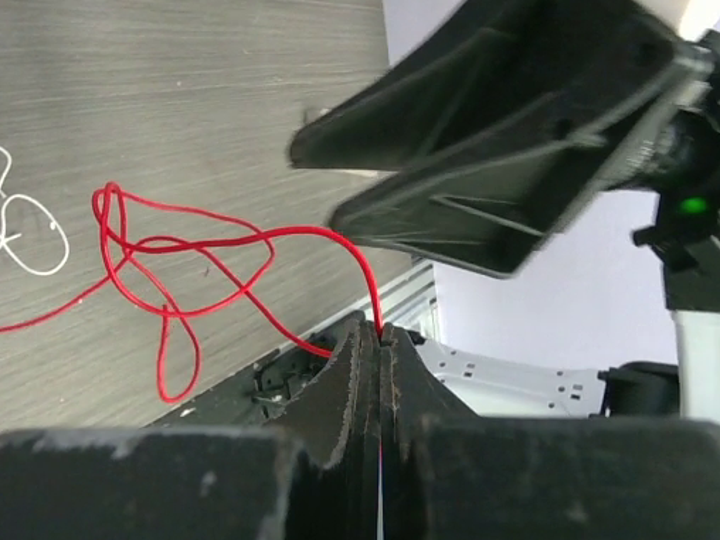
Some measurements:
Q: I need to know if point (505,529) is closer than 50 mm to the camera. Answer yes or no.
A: yes
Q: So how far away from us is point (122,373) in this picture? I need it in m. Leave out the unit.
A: 0.485
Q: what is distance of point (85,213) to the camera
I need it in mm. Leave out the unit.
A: 451
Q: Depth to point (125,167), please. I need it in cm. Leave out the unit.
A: 47.5
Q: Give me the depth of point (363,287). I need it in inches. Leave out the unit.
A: 30.4
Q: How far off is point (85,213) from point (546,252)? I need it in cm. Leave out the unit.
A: 60.3
